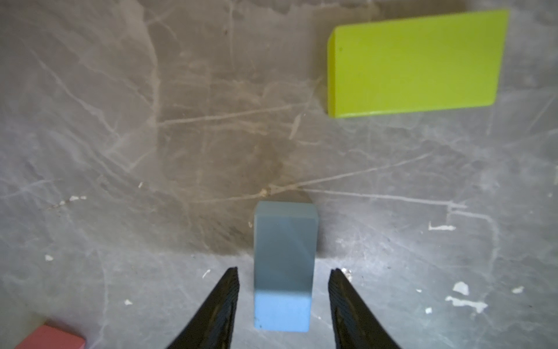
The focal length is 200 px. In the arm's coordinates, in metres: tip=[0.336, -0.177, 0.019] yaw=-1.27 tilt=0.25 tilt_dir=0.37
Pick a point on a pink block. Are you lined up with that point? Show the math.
Pink block: pixel (49, 337)
Where the gripper would land: (280, 279)
Offset right in the picture ≈ -0.142 m
Offset up in the picture ≈ -0.050 m
Picture right, in the arm's axes = (cos(yaw), sin(yaw)) = (cos(-1.27), sin(-1.27)) = (0.296, -0.955)
Picture up, in the arm's axes = (-sin(yaw), cos(yaw)) = (0.955, 0.296)
Move = offset right · picture right + offset up · picture up = -0.142 · (0.296, -0.955) + (-0.050) · (0.955, 0.296) = (-0.090, 0.121) m
Goal = tip + move = (0.336, -0.177) + (-0.090, 0.121) = (0.246, -0.056) m
Distance to move = √((-0.090)² + 0.121²) = 0.151 m
Lined up (within 0.02 m)? 0.151 ≥ 0.02, so no
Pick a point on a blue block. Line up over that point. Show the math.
Blue block: pixel (285, 222)
Where the gripper would land: (280, 279)
Offset right in the picture ≈ 0.002 m
Offset up in the picture ≈ 0.032 m
Picture right, in the arm's axes = (cos(yaw), sin(yaw)) = (cos(-1.27), sin(-1.27)) = (0.296, -0.955)
Picture up, in the arm's axes = (-sin(yaw), cos(yaw)) = (0.955, 0.296)
Move = offset right · picture right + offset up · picture up = 0.002 · (0.296, -0.955) + 0.032 · (0.955, 0.296) = (0.031, 0.008) m
Goal = tip + move = (0.336, -0.177) + (0.031, 0.008) = (0.367, -0.169) m
Distance to move = √(0.031² + 0.008²) = 0.032 m
Lined up already (within 0.02 m)? 0.032 ≥ 0.02, so no
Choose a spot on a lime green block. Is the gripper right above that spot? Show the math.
Lime green block: pixel (413, 64)
Where the gripper would land: (280, 279)
Offset right in the picture ≈ 0.050 m
Offset up in the picture ≈ 0.089 m
Picture right, in the arm's axes = (cos(yaw), sin(yaw)) = (cos(-1.27), sin(-1.27)) = (0.296, -0.955)
Picture up, in the arm's axes = (-sin(yaw), cos(yaw)) = (0.955, 0.296)
Move = offset right · picture right + offset up · picture up = 0.050 · (0.296, -0.955) + 0.089 · (0.955, 0.296) = (0.100, -0.021) m
Goal = tip + move = (0.336, -0.177) + (0.100, -0.021) = (0.436, -0.198) m
Distance to move = √(0.100² + (-0.021)²) = 0.102 m
Lined up (within 0.02 m)? 0.102 ≥ 0.02, so no
